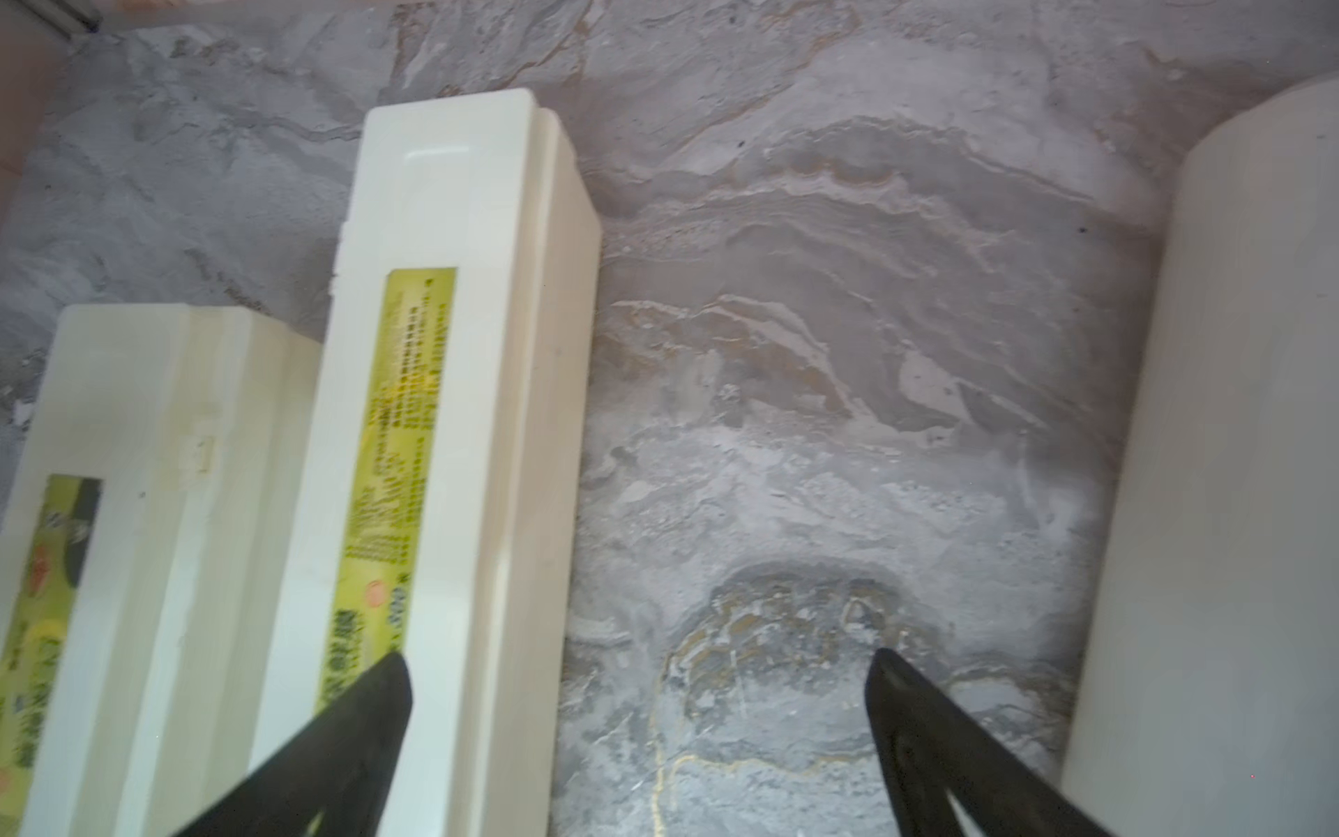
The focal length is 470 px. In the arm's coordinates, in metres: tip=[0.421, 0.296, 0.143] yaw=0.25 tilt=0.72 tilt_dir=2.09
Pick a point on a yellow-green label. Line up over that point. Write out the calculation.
Yellow-green label: at (369, 620)
Where the gripper would land: (708, 596)
Gap right in the picture ≈ -0.102 m
Gap up in the picture ≈ 0.000 m
Picture right, in the arm's axes = (cos(yaw), sin(yaw)) = (cos(0.25), sin(0.25)) = (0.969, 0.247)
Picture up, in the arm's axes = (-sin(yaw), cos(yaw)) = (-0.247, 0.969)
Move = gap right × picture right + gap up × picture up = -0.102 × (0.969, 0.247) + 0.000 × (-0.247, 0.969) = (-0.099, -0.025) m
Target = tip + move = (0.421, 0.296) + (-0.099, -0.025) = (0.322, 0.271) m
Distance to move = √((-0.099)² + (-0.025)²) = 0.102 m
Lined up already (within 0.02 m)? 0.102 ≥ 0.02, so no
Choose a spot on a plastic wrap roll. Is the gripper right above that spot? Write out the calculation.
Plastic wrap roll: at (1155, 727)
Where the gripper would land: (708, 596)
Gap right in the picture ≈ 0.166 m
Gap up in the picture ≈ -0.038 m
Picture right, in the arm's axes = (cos(yaw), sin(yaw)) = (cos(0.25), sin(0.25)) = (0.969, 0.247)
Picture up, in the arm's axes = (-sin(yaw), cos(yaw)) = (-0.247, 0.969)
Move = gap right × picture right + gap up × picture up = 0.166 × (0.969, 0.247) + (-0.038) × (-0.247, 0.969) = (0.170, 0.004) m
Target = tip + move = (0.421, 0.296) + (0.170, 0.004) = (0.591, 0.300) m
Distance to move = √(0.170² + 0.004²) = 0.170 m
Lined up (within 0.02 m)? 0.170 ≥ 0.02, so no
